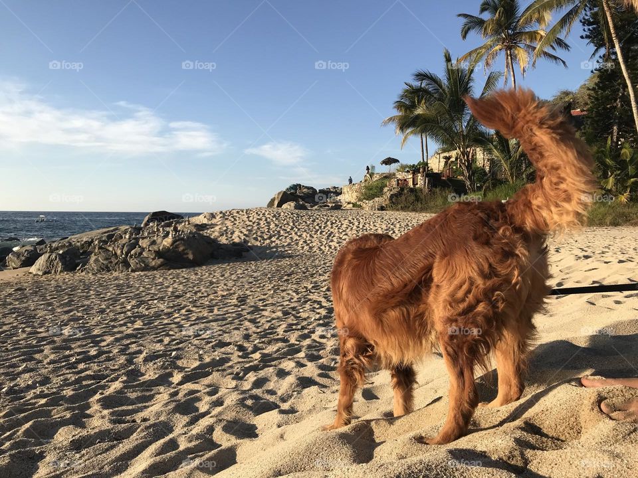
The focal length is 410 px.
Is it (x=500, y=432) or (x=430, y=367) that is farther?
(x=430, y=367)

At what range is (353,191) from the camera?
35500mm

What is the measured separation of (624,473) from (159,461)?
2494 mm

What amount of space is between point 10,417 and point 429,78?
87.3 feet

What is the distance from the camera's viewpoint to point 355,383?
2607 millimetres

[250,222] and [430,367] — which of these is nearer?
[430,367]

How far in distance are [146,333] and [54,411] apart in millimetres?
2735

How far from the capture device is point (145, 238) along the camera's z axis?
16.2 m

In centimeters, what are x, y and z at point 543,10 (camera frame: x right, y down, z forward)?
(1086, -1102, 1975)

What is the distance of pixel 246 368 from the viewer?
4.71 m

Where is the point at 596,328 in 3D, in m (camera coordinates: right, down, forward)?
(2.53, 0.82, 3.74)

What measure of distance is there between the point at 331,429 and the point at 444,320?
1101mm

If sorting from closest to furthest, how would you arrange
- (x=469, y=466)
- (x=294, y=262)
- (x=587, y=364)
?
(x=469, y=466)
(x=587, y=364)
(x=294, y=262)

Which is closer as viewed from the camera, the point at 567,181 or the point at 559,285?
the point at 567,181

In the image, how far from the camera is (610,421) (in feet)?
6.07

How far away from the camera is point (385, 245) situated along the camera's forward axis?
2479mm

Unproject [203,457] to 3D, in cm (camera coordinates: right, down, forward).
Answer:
(-73, 139, 259)

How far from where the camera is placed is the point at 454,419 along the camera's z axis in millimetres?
2049

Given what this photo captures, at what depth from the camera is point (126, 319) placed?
288 inches

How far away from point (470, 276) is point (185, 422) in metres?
2.65

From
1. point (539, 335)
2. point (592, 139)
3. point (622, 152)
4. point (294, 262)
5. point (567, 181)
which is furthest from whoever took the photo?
point (592, 139)

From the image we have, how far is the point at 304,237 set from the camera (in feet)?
63.5

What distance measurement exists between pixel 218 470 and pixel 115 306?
707cm
